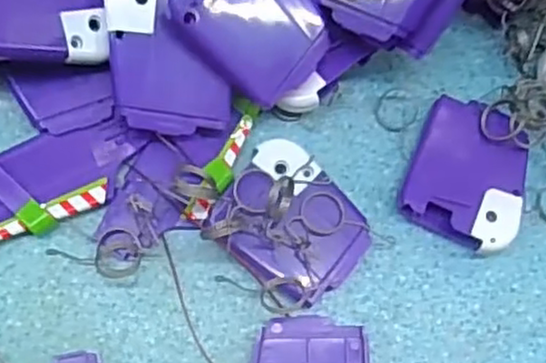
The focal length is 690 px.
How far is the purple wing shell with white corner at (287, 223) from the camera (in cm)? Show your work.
Endpoints: (238, 175), (345, 280)
True size ≈ 6.3 cm
Size in the image = sqrt((345 - 238)^2 + (280 - 175)^2) = 150 px
Depth = focal length * true size / size in the image = 690 * 6.3 / 150 = 29.0 cm
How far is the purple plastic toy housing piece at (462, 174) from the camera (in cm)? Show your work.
Endpoints: (497, 109), (447, 237)
True size ≈ 6.0 cm
Size in the image = sqrt((497 - 447)^2 + (237 - 109)^2) = 137 px
Depth = focal length * true size / size in the image = 690 * 6.0 / 137 = 30.2 cm
